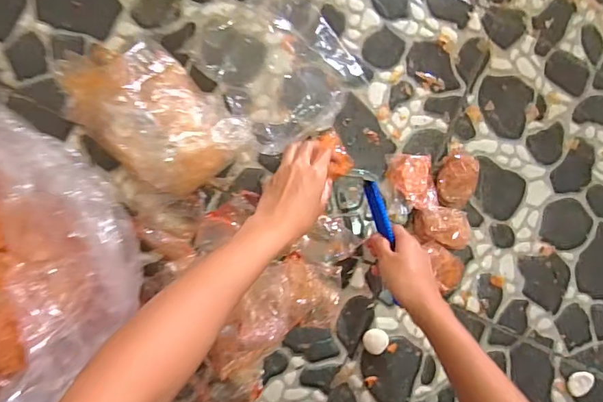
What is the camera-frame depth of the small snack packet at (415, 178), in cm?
58.0
